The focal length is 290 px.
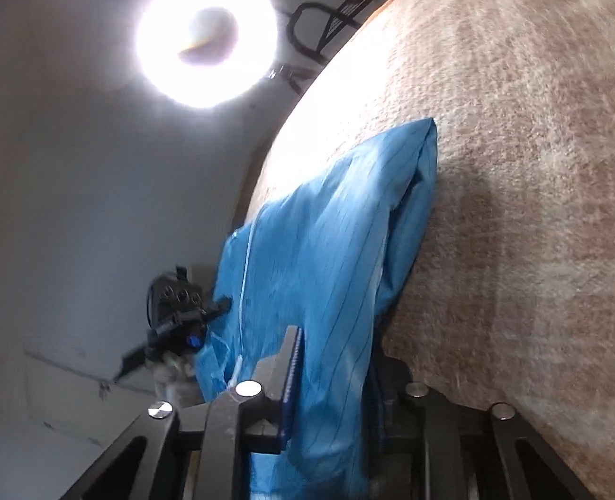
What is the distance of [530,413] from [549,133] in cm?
10.0

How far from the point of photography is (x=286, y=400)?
0.078 m

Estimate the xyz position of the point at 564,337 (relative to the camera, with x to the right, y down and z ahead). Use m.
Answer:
(0.077, 0.026, 0.059)

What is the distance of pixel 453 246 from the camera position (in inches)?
4.35

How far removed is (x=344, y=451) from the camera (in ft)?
0.249

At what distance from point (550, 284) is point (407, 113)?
0.137m

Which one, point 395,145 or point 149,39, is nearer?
point 395,145

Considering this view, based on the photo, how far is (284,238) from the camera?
0.169 m

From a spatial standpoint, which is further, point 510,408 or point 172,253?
point 172,253

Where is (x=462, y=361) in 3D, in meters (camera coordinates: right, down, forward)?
(0.057, 0.042, 0.091)

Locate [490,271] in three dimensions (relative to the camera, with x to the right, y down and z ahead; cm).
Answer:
(6.7, 0.8, 9.1)

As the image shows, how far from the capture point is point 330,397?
0.082 meters

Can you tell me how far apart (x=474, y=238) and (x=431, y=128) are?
0.153 ft

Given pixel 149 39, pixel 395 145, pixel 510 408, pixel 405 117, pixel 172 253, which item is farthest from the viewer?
pixel 172 253

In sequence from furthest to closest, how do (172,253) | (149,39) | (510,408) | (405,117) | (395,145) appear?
(172,253), (149,39), (405,117), (395,145), (510,408)

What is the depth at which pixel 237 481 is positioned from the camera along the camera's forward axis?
47 millimetres

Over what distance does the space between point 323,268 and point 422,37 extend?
0.646 feet

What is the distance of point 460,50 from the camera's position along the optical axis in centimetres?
12.7

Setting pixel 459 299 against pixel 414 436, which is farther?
pixel 459 299

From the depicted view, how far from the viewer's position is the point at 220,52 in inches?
20.20

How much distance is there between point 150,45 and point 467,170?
0.708 m

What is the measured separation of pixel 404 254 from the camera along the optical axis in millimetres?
103

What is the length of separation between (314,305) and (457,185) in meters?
0.082
